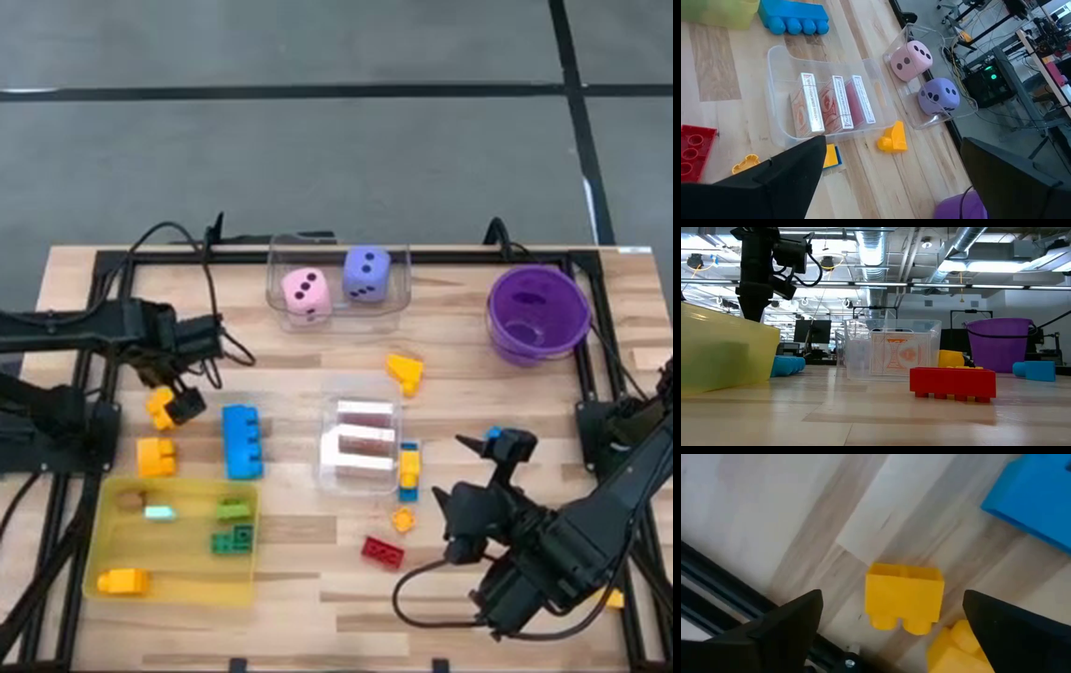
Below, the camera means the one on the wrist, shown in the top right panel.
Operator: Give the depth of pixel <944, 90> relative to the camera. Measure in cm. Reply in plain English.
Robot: I'd say 49.6 centimetres.
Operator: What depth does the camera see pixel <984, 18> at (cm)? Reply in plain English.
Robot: About 325.0 centimetres from the camera.
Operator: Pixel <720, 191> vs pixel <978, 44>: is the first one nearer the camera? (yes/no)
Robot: Yes.
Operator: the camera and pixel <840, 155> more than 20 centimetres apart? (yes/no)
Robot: Yes.
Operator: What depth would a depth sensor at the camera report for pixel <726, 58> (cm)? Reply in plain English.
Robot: The camera is 30.3 centimetres from pixel <726, 58>.
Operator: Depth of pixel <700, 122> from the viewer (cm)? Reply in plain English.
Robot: The camera is 25.2 centimetres from pixel <700, 122>.
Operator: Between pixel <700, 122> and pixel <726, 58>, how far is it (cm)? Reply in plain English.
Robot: Straight line: 10.9 centimetres.
